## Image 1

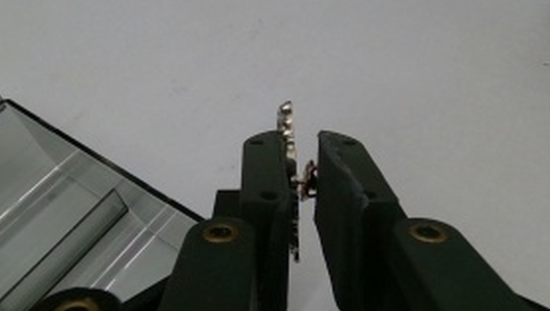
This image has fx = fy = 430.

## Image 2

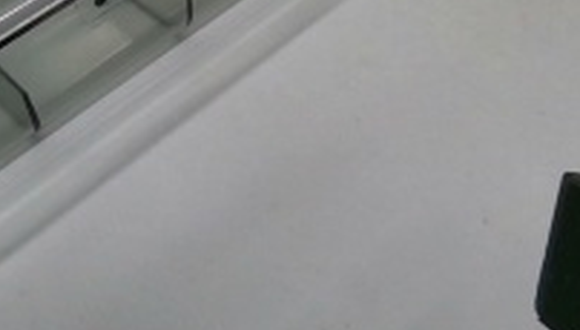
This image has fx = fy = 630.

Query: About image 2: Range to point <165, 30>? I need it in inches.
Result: 7.6 in
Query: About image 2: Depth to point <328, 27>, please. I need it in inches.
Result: 8.4 in
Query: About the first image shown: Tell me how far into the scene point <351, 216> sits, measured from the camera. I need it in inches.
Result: 3.3 in
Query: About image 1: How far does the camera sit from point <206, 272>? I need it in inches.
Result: 2.5 in
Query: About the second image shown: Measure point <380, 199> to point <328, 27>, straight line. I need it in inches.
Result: 2.6 in
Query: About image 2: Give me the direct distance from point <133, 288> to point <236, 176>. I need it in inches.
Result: 1.7 in
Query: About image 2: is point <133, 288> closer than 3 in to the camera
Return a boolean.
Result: false
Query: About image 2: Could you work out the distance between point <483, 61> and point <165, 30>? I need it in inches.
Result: 3.9 in
